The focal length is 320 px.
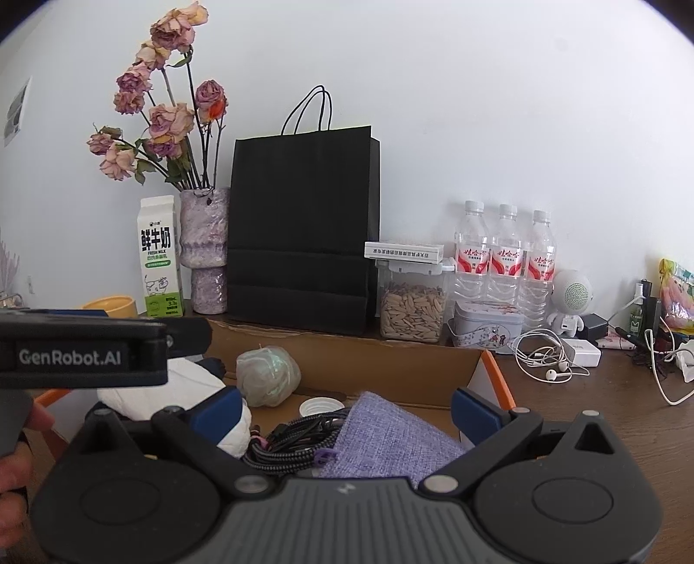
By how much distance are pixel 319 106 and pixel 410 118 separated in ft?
0.58

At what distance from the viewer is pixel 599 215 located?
46.5 cm

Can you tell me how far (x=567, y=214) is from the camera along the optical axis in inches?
19.04

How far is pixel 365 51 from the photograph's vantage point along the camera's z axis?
1.573ft

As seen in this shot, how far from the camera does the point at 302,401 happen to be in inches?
12.82

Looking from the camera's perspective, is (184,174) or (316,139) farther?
(184,174)

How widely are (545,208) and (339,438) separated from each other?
0.56 m

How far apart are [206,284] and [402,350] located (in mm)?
432

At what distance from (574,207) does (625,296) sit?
22.3cm

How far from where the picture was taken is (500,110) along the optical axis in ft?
1.51

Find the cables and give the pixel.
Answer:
(299, 441)

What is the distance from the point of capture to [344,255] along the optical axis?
1.608ft

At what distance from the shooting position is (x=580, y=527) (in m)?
0.04

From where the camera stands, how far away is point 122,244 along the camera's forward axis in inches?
29.21

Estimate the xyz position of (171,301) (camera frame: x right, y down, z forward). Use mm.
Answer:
(-337, -23, 552)

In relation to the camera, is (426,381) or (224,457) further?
(426,381)

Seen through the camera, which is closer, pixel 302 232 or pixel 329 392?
pixel 329 392

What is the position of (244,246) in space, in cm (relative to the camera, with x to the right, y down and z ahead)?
(-17.9, -11.6, 53.3)
